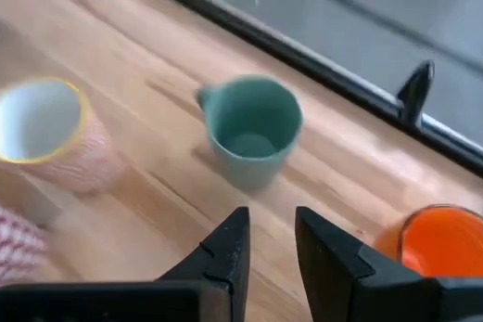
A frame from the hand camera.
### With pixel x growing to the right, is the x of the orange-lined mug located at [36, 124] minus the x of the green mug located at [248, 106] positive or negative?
negative

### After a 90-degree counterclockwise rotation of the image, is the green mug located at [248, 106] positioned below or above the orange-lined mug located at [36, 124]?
above

